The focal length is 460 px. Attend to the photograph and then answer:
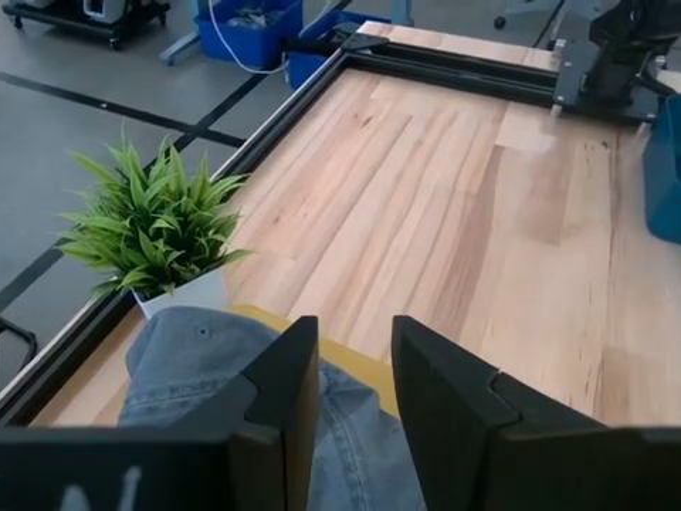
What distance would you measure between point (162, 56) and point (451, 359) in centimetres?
300.2

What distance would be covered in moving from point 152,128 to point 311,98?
1.850m

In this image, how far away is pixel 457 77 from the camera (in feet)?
2.292

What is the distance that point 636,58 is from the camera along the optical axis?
1.942 feet

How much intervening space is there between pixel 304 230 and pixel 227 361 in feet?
0.811

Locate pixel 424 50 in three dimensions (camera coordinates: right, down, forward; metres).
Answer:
(0.136, -0.333, 0.754)

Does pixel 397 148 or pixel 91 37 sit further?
pixel 91 37

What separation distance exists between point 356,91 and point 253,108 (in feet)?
5.969

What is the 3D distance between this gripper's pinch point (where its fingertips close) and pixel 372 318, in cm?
30.3

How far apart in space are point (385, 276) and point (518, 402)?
0.382 metres

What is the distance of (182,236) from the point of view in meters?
0.306

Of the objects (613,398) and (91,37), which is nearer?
(613,398)

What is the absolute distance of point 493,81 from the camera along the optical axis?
69.1 cm

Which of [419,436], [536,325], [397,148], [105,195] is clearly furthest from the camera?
[397,148]

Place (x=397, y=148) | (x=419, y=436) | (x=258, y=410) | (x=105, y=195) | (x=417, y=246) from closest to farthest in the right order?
(x=258, y=410) → (x=419, y=436) → (x=105, y=195) → (x=417, y=246) → (x=397, y=148)

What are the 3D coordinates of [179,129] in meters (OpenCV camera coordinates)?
(-0.795, -0.618, 2.226)

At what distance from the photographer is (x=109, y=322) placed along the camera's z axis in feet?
1.245

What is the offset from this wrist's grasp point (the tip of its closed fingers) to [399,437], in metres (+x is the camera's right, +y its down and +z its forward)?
(0.027, 0.076, 0.133)

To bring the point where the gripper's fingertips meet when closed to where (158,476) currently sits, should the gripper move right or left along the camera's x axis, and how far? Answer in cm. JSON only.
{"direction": "left", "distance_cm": 1.8}

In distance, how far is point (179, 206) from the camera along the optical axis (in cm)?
29.7

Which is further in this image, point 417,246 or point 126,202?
point 417,246

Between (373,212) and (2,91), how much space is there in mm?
2818

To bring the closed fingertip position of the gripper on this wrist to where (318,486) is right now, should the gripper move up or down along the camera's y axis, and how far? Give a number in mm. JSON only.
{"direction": "down", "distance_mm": 86}

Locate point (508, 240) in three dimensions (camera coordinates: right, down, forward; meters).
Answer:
(0.174, -0.015, 0.486)

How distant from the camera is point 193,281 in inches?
13.01

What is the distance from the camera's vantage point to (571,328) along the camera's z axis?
41.4 centimetres

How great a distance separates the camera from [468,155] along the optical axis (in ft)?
1.928
